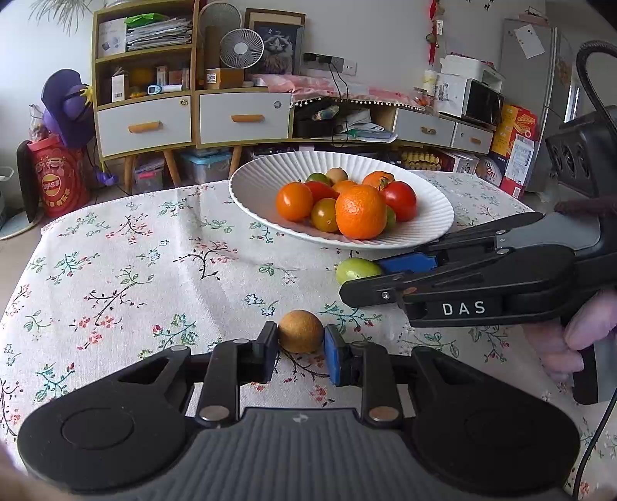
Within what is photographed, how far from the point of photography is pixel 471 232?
0.17 meters

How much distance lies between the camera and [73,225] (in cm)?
24.0

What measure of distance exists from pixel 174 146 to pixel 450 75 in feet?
4.97

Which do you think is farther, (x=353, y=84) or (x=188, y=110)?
(x=353, y=84)

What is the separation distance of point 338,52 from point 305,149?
587mm

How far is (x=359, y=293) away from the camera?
0.17m

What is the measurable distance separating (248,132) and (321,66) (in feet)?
1.83

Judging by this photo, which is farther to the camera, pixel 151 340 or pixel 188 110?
pixel 188 110

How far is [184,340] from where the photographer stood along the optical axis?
153 mm

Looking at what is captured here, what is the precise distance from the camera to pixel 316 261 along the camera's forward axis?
0.22m

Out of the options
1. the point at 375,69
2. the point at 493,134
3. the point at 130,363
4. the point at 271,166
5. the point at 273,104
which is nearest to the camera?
the point at 130,363

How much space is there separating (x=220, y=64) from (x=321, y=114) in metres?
0.46

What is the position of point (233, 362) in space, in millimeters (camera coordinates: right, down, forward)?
(-22, 33, 92)

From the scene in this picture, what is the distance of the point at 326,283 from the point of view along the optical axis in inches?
7.98

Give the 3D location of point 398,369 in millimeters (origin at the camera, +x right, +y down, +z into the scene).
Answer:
(36, 38, 96)

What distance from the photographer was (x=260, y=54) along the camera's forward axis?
0.90m

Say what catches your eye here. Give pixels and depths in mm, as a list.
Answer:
- plate (431, 215): 234 mm
- floral tablecloth (154, 269): 199 mm
- small brown round fruit (301, 330): 150 mm
- green fruit (353, 269): 187 mm
- low cabinet (424, 123): 1236 mm
- red bin (59, 180): 782 mm

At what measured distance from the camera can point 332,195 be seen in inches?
9.78
